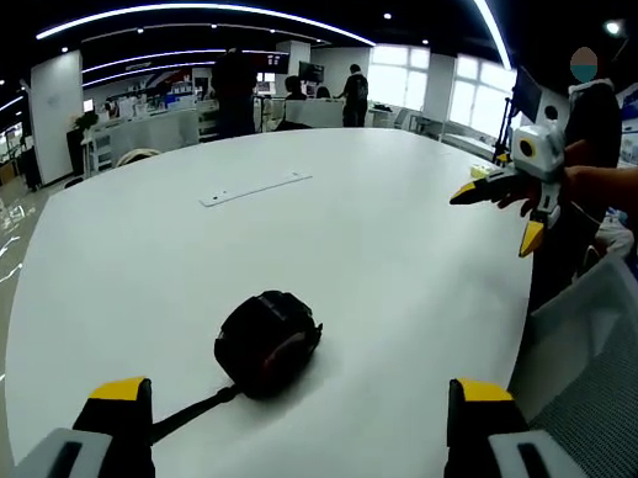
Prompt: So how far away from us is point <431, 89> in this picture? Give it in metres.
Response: Approximately 4.83 metres.

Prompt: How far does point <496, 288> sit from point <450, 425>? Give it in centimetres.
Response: About 37 centimetres, straight-line.

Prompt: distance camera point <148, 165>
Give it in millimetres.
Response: The camera is 745 millimetres from point <148, 165>.

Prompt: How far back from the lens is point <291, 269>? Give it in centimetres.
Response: It's roughly 35 centimetres from the lens.

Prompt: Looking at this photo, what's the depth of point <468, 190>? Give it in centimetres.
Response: Roughly 30 centimetres.

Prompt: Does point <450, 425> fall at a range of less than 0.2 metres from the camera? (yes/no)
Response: yes

